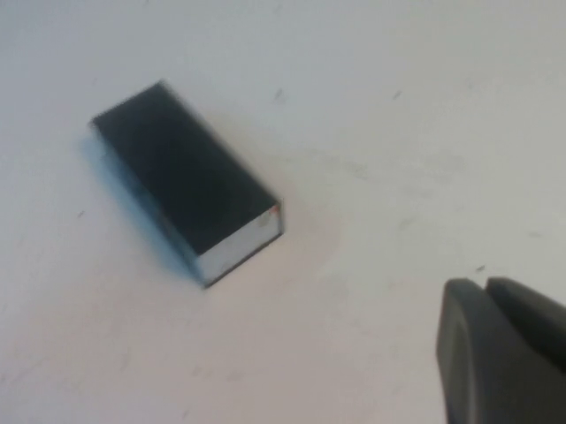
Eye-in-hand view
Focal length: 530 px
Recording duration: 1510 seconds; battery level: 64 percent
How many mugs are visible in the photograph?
There are no mugs visible in the photograph.
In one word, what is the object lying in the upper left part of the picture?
Box
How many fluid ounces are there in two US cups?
16 fluid ounces
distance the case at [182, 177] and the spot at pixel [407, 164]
17.0 cm.
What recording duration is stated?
1510 seconds
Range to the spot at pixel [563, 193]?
38.1 cm.
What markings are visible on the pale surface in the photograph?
The pale surface has small, faint, darker specks scattered across it.
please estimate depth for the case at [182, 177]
38.2 cm.
